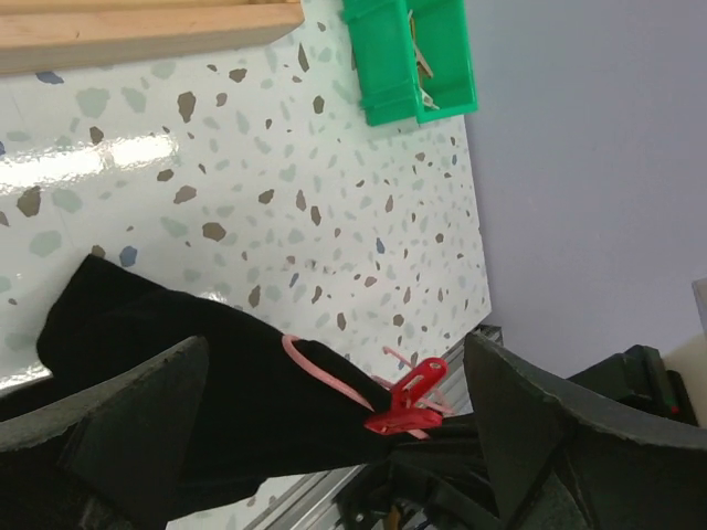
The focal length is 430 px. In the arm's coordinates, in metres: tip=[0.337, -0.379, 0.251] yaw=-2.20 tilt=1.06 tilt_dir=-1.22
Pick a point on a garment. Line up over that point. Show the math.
Garment: at (268, 420)
Spot straight below the gripper: (138, 297)
Gap right in the picture ≈ 0.021 m
Gap up in the picture ≈ -0.055 m
Picture right, in the arm's axes = (cos(yaw), sin(yaw)) = (cos(-2.20), sin(-2.20)) = (-0.589, -0.808)
Picture up, in the arm's axes = (-sin(yaw), cos(yaw)) = (0.808, -0.589)
Move = gap right × picture right + gap up × picture up = 0.021 × (-0.589, -0.808) + (-0.055) × (0.808, -0.589) = (-0.057, 0.015) m
Goal = tip + move = (0.337, -0.379) + (-0.057, 0.015) = (0.280, -0.364) m
Distance to move = √((-0.057)² + 0.015²) = 0.059 m
Lined up before the move (within 0.02 m)? 0.059 ≥ 0.02, so no
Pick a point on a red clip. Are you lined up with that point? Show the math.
Red clip: at (403, 419)
Spot straight below the gripper: (138, 297)
Gap right in the picture ≈ 0.052 m
Gap up in the picture ≈ -0.045 m
Picture right, in the arm's axes = (cos(yaw), sin(yaw)) = (cos(-2.20), sin(-2.20)) = (-0.589, -0.808)
Picture up, in the arm's axes = (-sin(yaw), cos(yaw)) = (0.808, -0.589)
Move = gap right × picture right + gap up × picture up = 0.052 × (-0.589, -0.808) + (-0.045) × (0.808, -0.589) = (-0.067, -0.016) m
Goal = tip + move = (0.337, -0.379) + (-0.067, -0.016) = (0.270, -0.395) m
Distance to move = √((-0.067)² + (-0.016)²) = 0.069 m
Lined up (within 0.02 m)? 0.069 ≥ 0.02, so no
